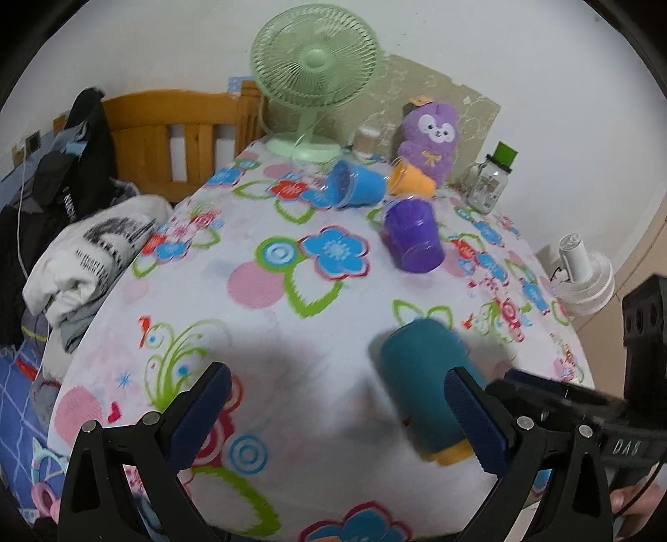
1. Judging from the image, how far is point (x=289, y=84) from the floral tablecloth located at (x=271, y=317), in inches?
Roughly 15.1 inches
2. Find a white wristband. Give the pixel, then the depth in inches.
Not in frame
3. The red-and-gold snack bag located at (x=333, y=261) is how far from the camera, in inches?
Not in the image
